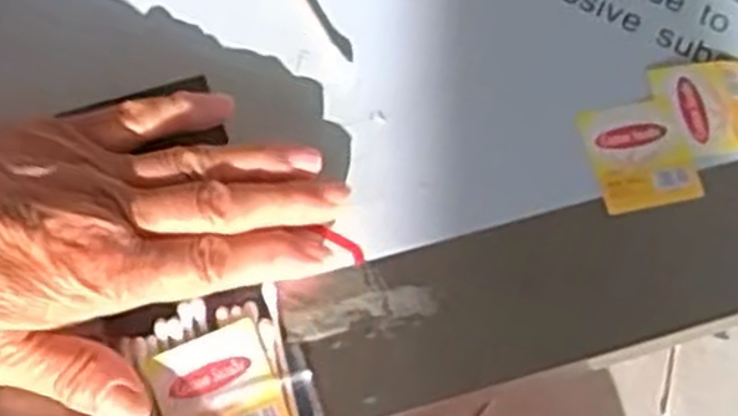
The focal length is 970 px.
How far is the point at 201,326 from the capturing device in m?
0.336

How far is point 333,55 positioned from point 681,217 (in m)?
0.147

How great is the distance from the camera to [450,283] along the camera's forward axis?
1.168 feet

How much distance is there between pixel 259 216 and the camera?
0.338 meters

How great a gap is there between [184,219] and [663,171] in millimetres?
185

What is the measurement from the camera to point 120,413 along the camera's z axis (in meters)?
0.299

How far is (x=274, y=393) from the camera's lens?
1.081 feet

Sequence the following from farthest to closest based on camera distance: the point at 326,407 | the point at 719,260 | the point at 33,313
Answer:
1. the point at 719,260
2. the point at 326,407
3. the point at 33,313

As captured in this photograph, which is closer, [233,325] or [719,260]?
[233,325]

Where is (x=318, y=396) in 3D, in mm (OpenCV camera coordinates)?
(-17, 65, 334)

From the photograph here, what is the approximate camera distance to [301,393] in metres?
0.332

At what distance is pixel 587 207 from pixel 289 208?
0.115m

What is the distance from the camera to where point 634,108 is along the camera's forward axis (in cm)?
39.2

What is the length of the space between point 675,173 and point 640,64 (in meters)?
0.049

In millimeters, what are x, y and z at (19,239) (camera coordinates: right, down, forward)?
(-110, 10, 300)

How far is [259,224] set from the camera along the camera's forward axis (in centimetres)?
33.8

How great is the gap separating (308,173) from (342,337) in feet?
0.197

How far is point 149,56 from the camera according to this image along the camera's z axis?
1.239 ft

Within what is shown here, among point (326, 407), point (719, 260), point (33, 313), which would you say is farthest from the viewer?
point (719, 260)

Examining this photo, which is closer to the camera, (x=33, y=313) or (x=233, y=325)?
(x=33, y=313)

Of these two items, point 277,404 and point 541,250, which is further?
point 541,250

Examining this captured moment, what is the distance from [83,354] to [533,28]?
22.3 centimetres

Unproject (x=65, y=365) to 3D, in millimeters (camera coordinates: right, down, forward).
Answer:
(-96, 50, 302)
